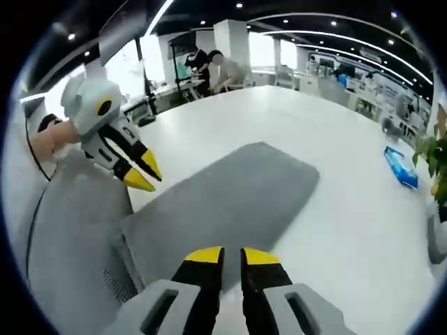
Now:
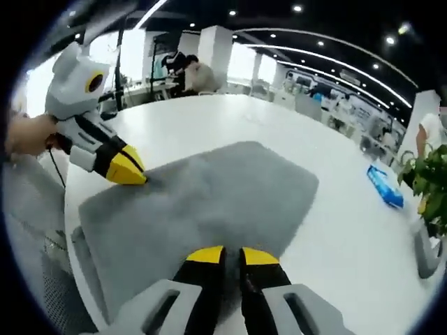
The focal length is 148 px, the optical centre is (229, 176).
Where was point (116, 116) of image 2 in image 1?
[156, 120]
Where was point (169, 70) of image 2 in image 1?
[192, 69]
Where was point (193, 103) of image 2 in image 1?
[223, 102]
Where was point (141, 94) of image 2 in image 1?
[170, 94]
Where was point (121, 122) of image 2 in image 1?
[163, 126]
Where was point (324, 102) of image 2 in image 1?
[349, 83]
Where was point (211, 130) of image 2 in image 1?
[243, 127]
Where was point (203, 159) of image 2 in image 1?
[239, 152]
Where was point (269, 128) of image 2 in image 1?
[292, 119]
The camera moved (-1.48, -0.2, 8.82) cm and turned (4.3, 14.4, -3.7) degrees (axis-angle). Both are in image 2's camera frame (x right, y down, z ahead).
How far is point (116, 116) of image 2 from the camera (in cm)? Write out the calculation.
Same point in image 1: (156, 120)
Lens distortion: too large to triangulate
Estimated depth ≈ 44.6 cm
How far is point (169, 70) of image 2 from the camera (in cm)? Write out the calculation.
Same point in image 1: (192, 69)
Lens distortion: too large to triangulate
Estimated depth ≈ 178.3 cm
